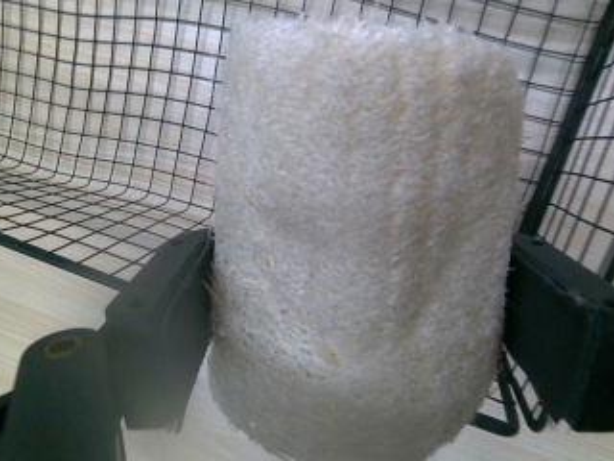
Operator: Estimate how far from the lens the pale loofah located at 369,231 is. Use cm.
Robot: 6.8 cm
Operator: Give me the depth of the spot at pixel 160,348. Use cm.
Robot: 6.6 cm
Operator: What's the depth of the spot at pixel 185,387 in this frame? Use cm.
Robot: 7.7 cm
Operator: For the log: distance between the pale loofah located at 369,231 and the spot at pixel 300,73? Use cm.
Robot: 2.7 cm
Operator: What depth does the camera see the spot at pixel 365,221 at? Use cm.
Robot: 6.8 cm
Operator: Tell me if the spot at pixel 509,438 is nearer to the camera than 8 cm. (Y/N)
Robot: N
